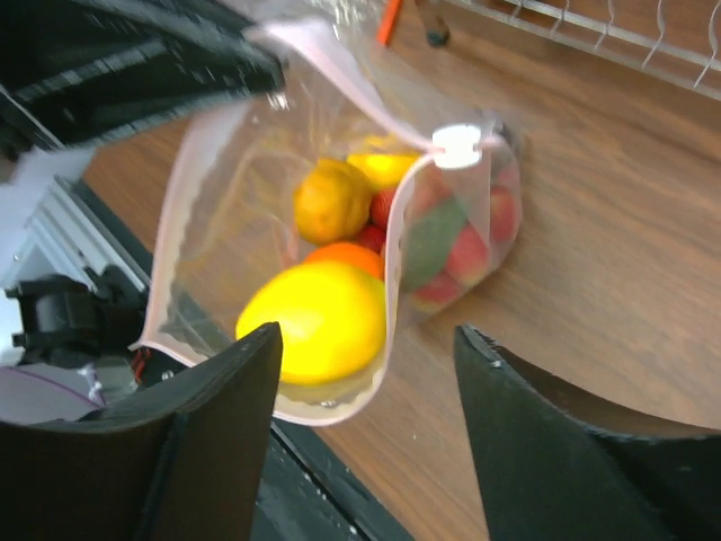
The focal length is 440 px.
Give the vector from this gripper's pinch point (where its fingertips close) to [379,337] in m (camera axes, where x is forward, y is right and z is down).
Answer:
(0.076, 0.006, 0.013)

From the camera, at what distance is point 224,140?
170mm

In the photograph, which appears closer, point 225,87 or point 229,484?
point 229,484

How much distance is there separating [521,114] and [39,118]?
14.83 inches

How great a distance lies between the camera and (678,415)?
334mm

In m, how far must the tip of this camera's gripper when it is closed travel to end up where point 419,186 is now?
0.056

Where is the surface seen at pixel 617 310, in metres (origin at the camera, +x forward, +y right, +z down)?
(0.358, 0.202, 0.027)

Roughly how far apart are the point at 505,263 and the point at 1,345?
1.496 ft

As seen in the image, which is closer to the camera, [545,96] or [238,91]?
[238,91]

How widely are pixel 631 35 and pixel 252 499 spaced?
1.479 ft

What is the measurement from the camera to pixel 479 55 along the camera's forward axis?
431 mm

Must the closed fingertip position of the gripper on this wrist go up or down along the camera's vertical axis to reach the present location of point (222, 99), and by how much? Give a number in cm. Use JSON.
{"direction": "up", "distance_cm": 7.9}

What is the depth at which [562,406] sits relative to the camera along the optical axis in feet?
0.253

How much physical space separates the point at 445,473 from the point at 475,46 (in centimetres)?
40.6

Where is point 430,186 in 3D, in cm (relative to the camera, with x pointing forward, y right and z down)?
(17.1, 2.4, -3.5)

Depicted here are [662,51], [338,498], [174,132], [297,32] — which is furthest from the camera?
[174,132]

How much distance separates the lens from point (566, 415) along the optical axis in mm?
72

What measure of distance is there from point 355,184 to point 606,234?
0.217m

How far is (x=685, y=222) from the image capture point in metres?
0.348

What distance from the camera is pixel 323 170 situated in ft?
1.008

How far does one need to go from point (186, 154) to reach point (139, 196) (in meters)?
0.486

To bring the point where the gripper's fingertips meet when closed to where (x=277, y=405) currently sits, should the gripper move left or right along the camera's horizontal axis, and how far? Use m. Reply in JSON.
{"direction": "left", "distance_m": 0.040}

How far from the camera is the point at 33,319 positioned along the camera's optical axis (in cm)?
41.0

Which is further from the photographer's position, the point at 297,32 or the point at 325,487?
the point at 325,487

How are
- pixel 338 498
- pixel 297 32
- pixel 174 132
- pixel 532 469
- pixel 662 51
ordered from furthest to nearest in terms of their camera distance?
pixel 174 132, pixel 338 498, pixel 662 51, pixel 297 32, pixel 532 469

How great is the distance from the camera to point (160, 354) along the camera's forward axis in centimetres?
52.8

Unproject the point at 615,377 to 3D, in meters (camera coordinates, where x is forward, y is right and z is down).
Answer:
(0.353, 0.198, 0.080)
